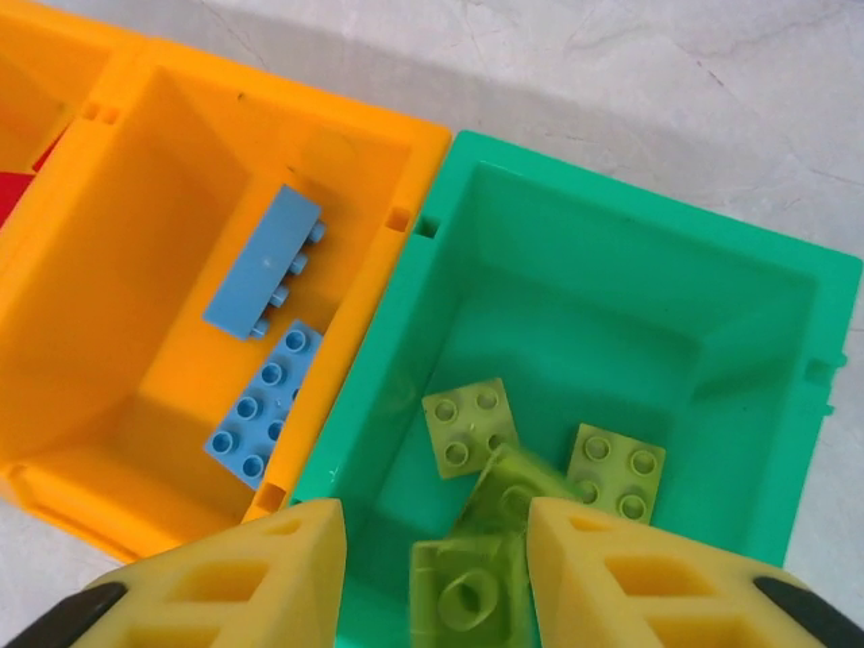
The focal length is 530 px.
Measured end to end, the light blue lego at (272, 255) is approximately 6.2 cm.
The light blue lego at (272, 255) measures 1.9 cm across.
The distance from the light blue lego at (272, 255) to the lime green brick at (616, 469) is 15.4 cm.
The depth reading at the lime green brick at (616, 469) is 18.9 cm.
